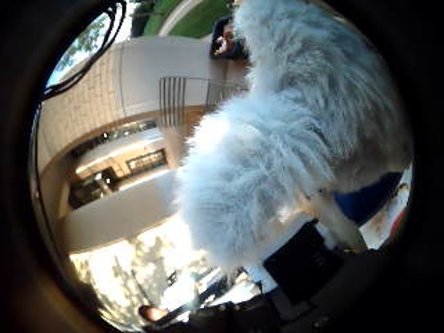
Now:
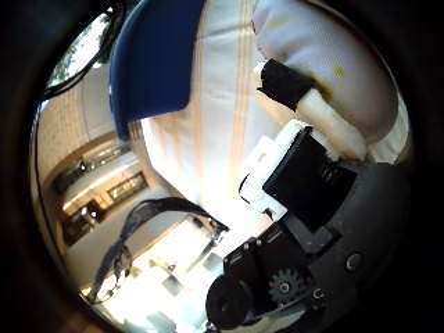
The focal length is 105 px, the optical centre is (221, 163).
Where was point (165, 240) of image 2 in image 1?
[176, 221]
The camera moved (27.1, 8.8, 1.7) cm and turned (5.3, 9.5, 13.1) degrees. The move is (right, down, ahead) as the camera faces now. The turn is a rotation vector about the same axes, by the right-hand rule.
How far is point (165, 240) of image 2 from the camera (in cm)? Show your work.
Match in image 1: (176, 221)
Lens distortion: too large to triangulate
Depth by eye ≈ 228.8 cm
